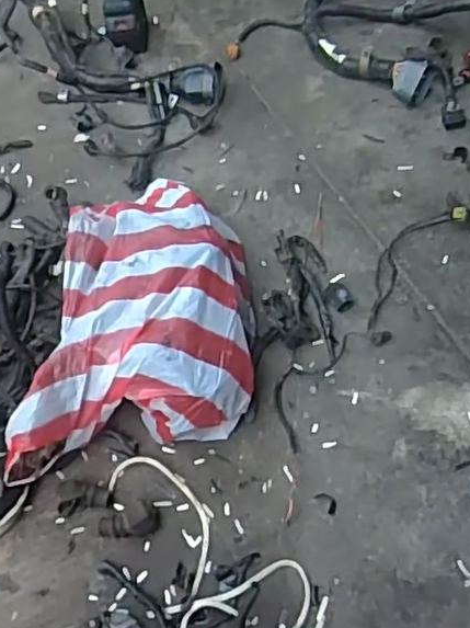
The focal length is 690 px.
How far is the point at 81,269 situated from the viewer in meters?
0.949

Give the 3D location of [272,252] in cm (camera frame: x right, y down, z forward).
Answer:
(6.0, -10.0, 112.1)

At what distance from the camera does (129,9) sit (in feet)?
4.501

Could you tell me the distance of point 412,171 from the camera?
1192 millimetres

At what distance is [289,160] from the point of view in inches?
49.40

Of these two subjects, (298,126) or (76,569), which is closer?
(76,569)

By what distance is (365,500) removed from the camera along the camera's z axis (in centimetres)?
94.0

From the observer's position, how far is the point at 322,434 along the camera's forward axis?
99.3 cm

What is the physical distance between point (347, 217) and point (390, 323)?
0.725 feet

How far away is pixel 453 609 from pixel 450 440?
0.221 metres

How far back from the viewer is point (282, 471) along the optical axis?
0.966 metres

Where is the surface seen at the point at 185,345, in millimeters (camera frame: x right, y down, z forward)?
(-64, 41, 889)

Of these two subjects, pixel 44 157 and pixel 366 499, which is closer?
pixel 366 499

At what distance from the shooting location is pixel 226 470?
0.977m

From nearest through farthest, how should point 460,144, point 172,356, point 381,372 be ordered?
point 172,356 → point 381,372 → point 460,144

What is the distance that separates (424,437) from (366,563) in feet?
0.631

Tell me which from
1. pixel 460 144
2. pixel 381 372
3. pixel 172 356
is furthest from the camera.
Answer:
pixel 460 144

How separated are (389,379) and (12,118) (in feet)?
2.914

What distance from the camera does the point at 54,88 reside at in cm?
138.0

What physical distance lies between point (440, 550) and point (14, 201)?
911 millimetres

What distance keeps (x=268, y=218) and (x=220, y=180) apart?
126 millimetres

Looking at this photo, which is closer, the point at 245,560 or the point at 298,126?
the point at 245,560

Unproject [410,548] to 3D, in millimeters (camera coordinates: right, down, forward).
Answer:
(227, 304, 901)
